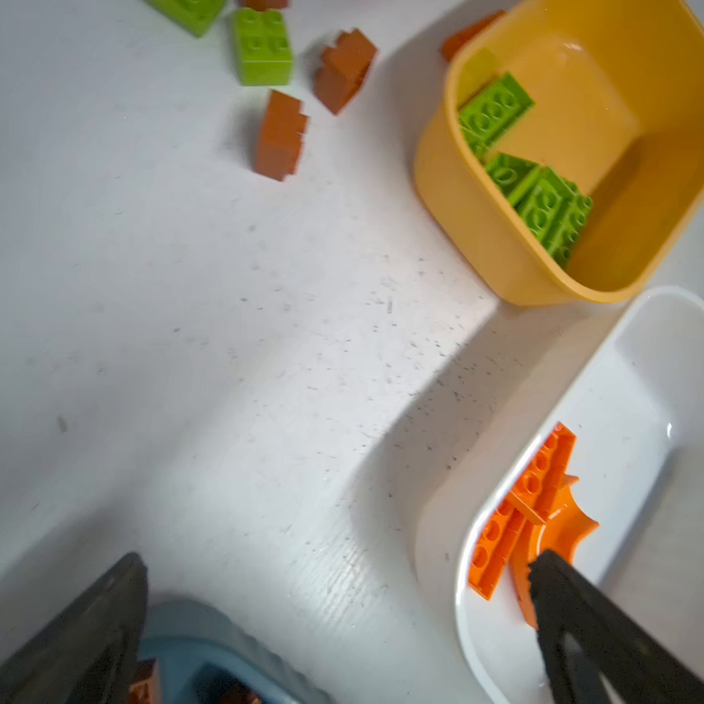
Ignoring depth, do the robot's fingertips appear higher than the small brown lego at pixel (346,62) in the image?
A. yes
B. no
B.
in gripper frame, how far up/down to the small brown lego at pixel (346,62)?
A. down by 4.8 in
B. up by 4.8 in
B.
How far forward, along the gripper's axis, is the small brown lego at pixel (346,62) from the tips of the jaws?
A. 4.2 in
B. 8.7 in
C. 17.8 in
B.
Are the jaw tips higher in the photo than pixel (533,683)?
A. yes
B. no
A.
